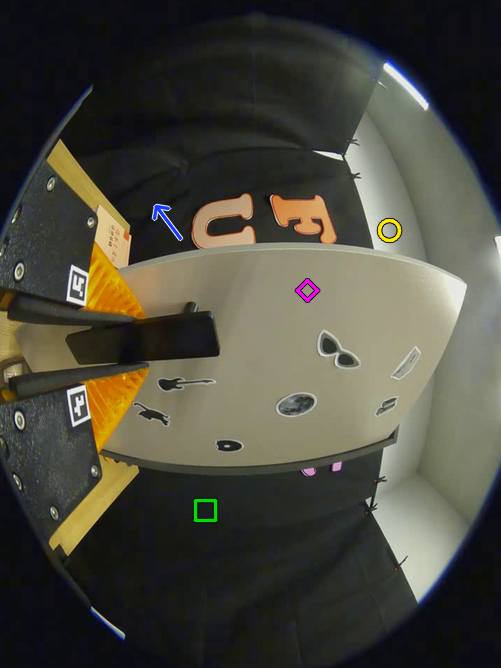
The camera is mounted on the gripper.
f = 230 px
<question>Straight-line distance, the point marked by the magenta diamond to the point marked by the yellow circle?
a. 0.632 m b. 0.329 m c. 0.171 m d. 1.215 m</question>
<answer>d. 1.215 m</answer>
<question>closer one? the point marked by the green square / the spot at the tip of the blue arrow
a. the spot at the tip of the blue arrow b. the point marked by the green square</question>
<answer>b. the point marked by the green square</answer>
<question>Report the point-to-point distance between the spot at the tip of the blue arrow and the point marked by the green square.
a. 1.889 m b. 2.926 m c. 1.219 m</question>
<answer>c. 1.219 m</answer>
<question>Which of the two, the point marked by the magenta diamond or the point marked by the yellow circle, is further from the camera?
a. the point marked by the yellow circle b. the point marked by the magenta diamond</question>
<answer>a. the point marked by the yellow circle</answer>
